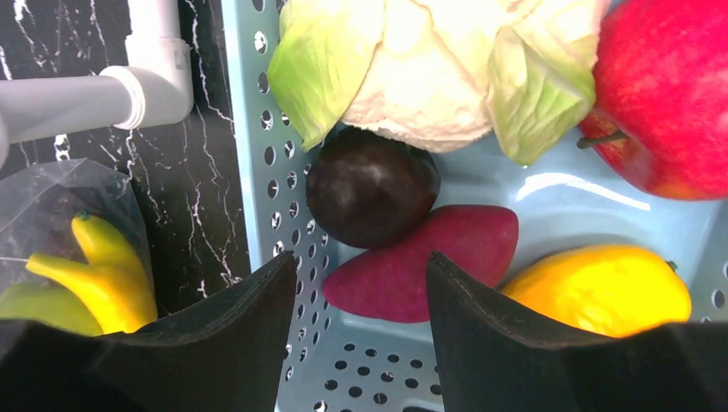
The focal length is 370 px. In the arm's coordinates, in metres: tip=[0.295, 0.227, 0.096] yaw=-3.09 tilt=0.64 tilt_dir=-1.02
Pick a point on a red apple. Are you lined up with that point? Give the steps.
Red apple: pixel (665, 94)
Spot straight below the gripper: (380, 232)
Gap right in the image ≈ 0.092 m
Gap up in the image ≈ 0.062 m
Image right, in the arm's axes = (cos(yaw), sin(yaw)) = (cos(-3.09), sin(-3.09)) = (-0.999, -0.052)
Image up, in the arm's axes = (-sin(yaw), cos(yaw)) = (0.052, -0.999)
Move = gap right * image right + gap up * image up = 0.092 * (-0.999, -0.052) + 0.062 * (0.052, -0.999) = (-0.089, -0.067) m
Target = tip + move = (0.295, 0.227) + (-0.089, -0.067) = (0.206, 0.160) m
Length of the move = sqrt((-0.089)^2 + (-0.067)^2) = 0.111 m
Lined up (within 0.02 m)? 0.111 >= 0.02, so no
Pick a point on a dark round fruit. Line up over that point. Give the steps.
Dark round fruit: pixel (371, 184)
Spot straight below the gripper: (380, 232)
Gap right in the image ≈ -0.003 m
Gap up in the image ≈ 0.024 m
Image right, in the arm's axes = (cos(yaw), sin(yaw)) = (cos(-3.09), sin(-3.09)) = (-0.999, -0.052)
Image up, in the arm's axes = (-sin(yaw), cos(yaw)) = (0.052, -0.999)
Move = gap right * image right + gap up * image up = -0.003 * (-0.999, -0.052) + 0.024 * (0.052, -0.999) = (0.004, -0.024) m
Target = tip + move = (0.295, 0.227) + (0.004, -0.024) = (0.299, 0.203) m
Length of the move = sqrt(0.004^2 + (-0.024)^2) = 0.024 m
Already lined up (within 0.02 m)? 0.024 >= 0.02, so no
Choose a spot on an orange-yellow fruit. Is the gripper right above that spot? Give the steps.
Orange-yellow fruit: pixel (601, 287)
Spot straight below the gripper: (380, 232)
Gap right in the image ≈ 0.098 m
Gap up in the image ≈ -0.019 m
Image right, in the arm's axes = (cos(yaw), sin(yaw)) = (cos(-3.09), sin(-3.09)) = (-0.999, -0.052)
Image up, in the arm's axes = (-sin(yaw), cos(yaw)) = (0.052, -0.999)
Move = gap right * image right + gap up * image up = 0.098 * (-0.999, -0.052) + (-0.019) * (0.052, -0.999) = (-0.099, 0.014) m
Target = tip + move = (0.295, 0.227) + (-0.099, 0.014) = (0.196, 0.241) m
Length of the move = sqrt((-0.099)^2 + 0.014^2) = 0.100 m
Lined up (within 0.02 m)? 0.100 >= 0.02, so no
